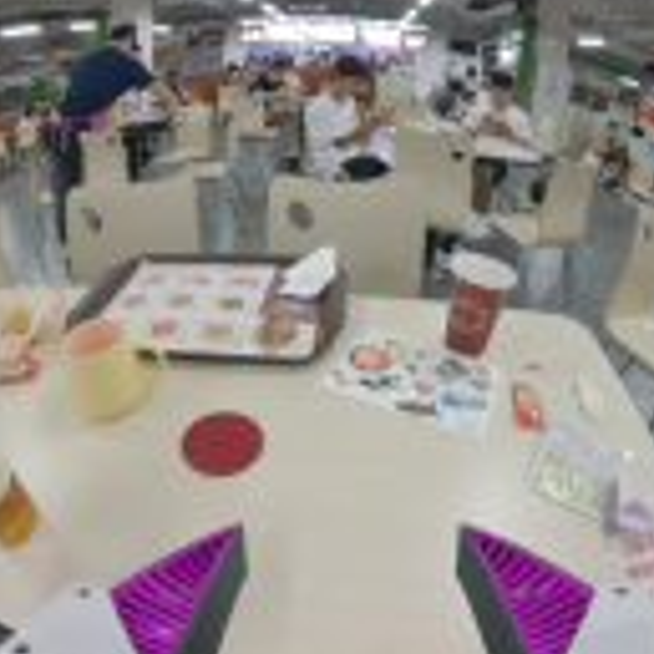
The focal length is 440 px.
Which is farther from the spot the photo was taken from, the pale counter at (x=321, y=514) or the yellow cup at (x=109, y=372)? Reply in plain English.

That's the yellow cup.

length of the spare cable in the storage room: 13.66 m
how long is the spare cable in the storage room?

13.66 m

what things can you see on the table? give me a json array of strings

["mug", "tray", "paper cup", "round disc", "sheet of stickers or printed pictures", "crumpled napkin", "small packets"]

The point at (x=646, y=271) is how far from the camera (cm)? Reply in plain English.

Looks like 125.7 centimetres.

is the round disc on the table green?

no, it's dark red

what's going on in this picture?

a gripper with two purple ridged fingers is over a food court table holding a mug, a tray, a paper cup and some bits of packaging, with people and chairs in the background.

